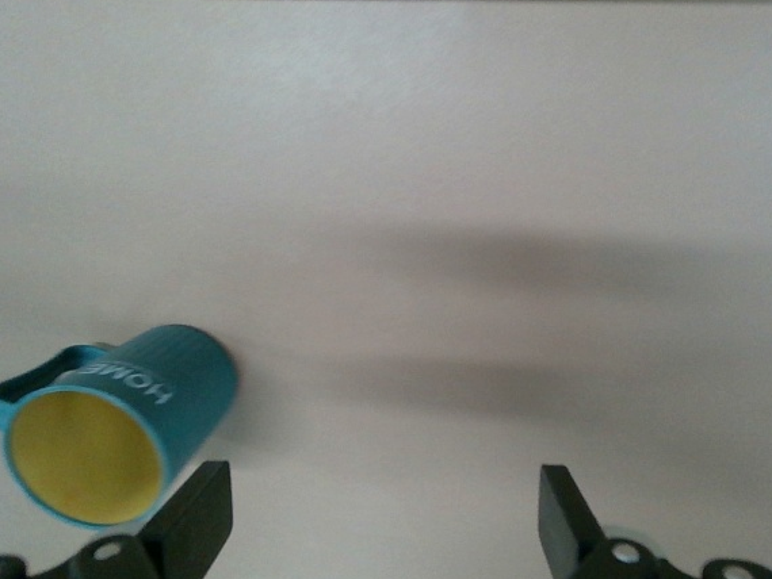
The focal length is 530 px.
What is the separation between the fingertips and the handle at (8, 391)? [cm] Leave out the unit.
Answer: 24
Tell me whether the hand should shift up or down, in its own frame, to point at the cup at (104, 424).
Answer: down
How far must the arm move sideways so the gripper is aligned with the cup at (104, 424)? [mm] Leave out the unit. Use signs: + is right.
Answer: -172
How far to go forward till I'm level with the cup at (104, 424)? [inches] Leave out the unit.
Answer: 5
